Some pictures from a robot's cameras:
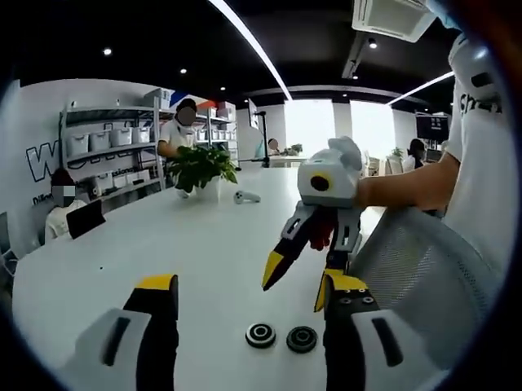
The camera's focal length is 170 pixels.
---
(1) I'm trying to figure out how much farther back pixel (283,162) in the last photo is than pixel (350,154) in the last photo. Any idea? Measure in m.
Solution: roughly 3.19m
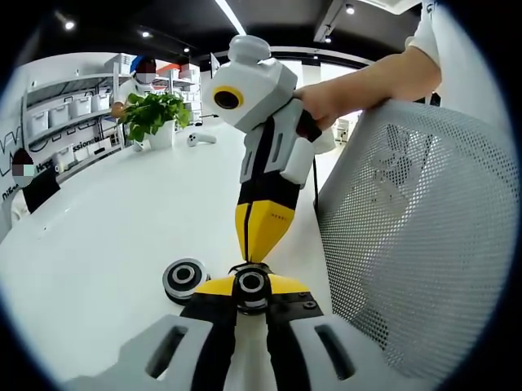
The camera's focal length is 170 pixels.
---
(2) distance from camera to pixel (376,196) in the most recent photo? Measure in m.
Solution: roughly 0.15m
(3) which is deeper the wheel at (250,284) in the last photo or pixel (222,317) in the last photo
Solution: the wheel at (250,284) in the last photo
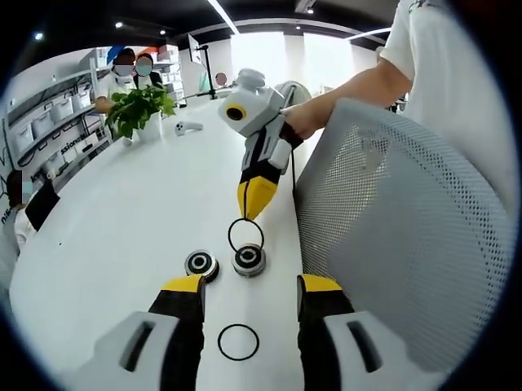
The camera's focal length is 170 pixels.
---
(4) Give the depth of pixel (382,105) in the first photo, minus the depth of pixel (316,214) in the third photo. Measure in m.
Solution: 3.91m
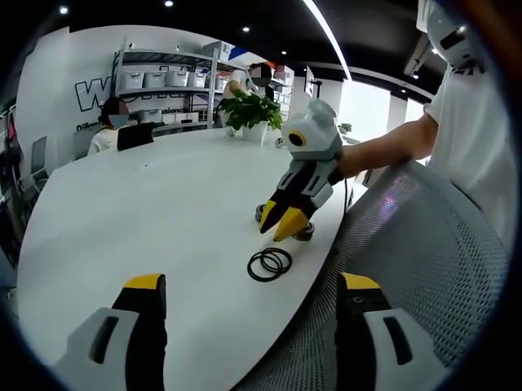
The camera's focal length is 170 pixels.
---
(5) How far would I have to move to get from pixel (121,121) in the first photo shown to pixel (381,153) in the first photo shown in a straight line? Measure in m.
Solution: roughly 6.91m
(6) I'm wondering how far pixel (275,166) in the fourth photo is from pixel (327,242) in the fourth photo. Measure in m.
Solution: roughly 0.38m
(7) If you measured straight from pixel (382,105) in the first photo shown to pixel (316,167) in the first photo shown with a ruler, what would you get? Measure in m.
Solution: roughly 6.64m
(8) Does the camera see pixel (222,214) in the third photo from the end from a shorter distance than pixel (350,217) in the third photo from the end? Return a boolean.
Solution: false
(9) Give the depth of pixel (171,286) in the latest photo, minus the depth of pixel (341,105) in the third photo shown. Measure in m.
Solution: -0.04m
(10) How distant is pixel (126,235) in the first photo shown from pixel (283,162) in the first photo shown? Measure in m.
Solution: roughly 3.13m
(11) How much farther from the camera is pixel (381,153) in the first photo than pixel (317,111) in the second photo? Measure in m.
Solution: 4.37m
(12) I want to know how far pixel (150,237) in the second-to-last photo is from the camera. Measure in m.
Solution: roughly 0.25m
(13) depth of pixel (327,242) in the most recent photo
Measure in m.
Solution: roughly 0.27m
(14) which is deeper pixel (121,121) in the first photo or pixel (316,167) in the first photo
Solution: pixel (121,121) in the first photo
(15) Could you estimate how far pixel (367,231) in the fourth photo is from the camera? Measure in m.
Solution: roughly 0.25m
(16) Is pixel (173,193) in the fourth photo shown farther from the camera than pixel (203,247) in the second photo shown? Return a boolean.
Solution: true
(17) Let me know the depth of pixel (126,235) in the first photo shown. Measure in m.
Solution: roughly 0.52m
